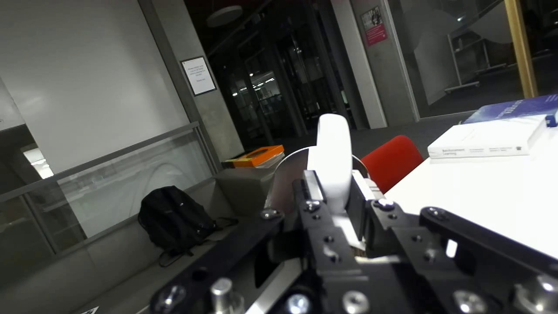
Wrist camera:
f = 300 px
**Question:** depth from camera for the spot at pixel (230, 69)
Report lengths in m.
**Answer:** 6.25 m

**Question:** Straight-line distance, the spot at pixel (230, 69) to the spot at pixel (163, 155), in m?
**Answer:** 4.11 m

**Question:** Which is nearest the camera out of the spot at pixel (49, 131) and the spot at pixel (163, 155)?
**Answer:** the spot at pixel (49, 131)

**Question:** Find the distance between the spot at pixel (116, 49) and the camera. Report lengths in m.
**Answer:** 2.43 m

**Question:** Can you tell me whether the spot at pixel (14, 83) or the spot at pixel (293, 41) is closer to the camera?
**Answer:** the spot at pixel (14, 83)

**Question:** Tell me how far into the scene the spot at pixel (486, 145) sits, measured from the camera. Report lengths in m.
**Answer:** 0.78 m

